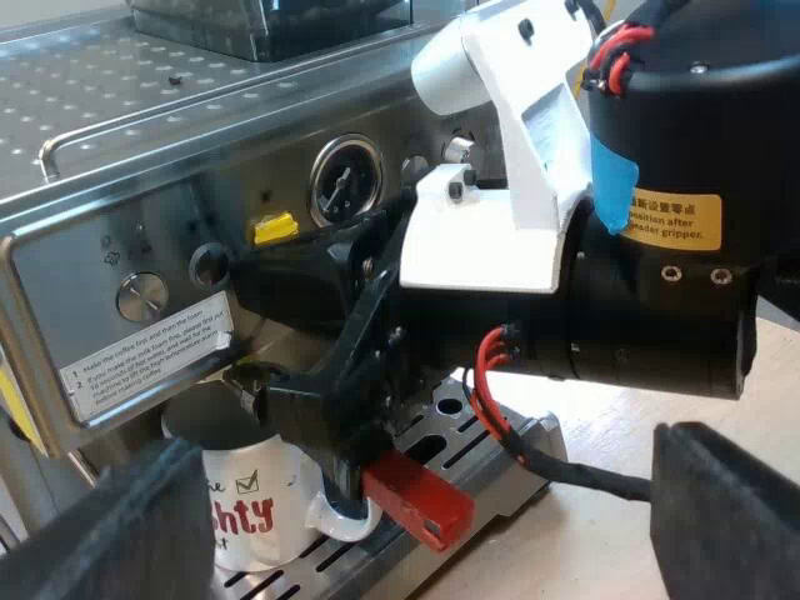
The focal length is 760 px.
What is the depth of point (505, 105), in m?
0.221
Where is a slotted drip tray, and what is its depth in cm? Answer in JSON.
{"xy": [469, 431], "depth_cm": 53.2}
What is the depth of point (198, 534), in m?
0.114
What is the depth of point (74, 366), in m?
0.274
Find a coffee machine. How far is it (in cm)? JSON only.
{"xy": [113, 163], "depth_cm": 26.3}
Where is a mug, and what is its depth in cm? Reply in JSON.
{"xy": [256, 506], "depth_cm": 41.3}
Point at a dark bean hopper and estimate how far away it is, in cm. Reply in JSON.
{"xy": [269, 25], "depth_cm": 35.4}
